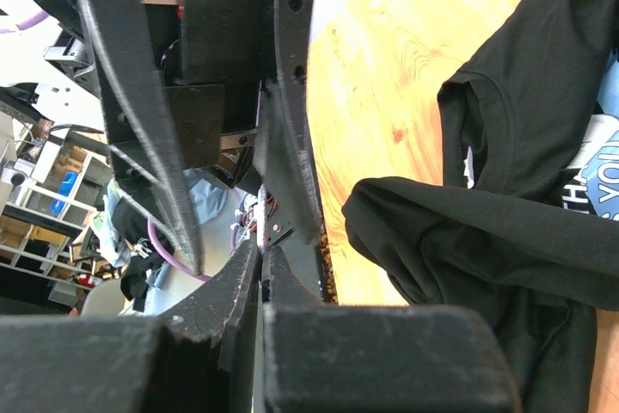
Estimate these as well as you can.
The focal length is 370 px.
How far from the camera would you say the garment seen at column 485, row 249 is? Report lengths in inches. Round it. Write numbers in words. Eight inches.
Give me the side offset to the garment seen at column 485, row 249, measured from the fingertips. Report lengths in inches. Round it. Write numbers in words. Right five inches.
